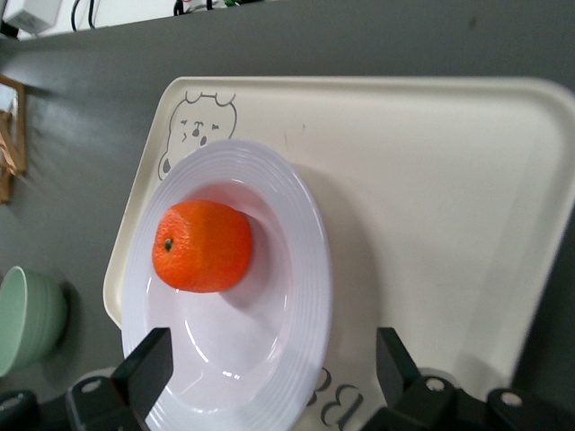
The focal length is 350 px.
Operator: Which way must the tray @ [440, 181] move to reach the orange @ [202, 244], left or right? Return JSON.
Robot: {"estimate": "left"}
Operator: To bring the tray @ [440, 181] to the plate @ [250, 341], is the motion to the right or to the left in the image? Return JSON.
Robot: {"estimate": "left"}
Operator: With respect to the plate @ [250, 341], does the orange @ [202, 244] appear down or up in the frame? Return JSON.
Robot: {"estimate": "up"}
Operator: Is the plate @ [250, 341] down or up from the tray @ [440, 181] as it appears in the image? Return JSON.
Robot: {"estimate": "down"}
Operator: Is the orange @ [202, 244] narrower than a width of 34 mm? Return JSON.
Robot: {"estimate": false}
